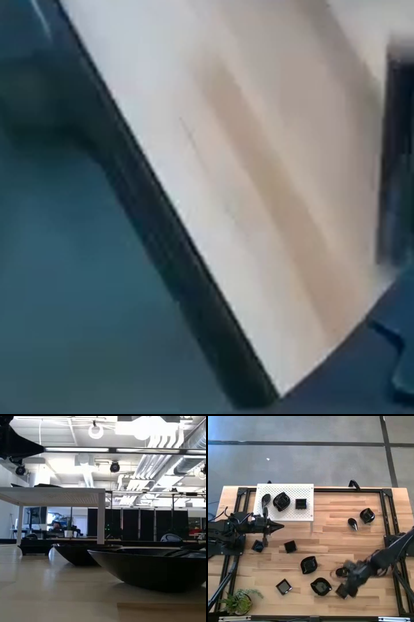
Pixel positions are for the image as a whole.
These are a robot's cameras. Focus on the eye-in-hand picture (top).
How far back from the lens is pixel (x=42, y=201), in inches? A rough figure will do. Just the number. 12
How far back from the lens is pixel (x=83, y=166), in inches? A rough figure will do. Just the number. 12
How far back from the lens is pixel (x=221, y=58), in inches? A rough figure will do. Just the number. 10
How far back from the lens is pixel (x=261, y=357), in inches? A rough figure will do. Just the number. 10
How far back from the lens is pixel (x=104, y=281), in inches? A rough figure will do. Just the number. 12
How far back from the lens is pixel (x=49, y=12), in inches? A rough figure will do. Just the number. 11
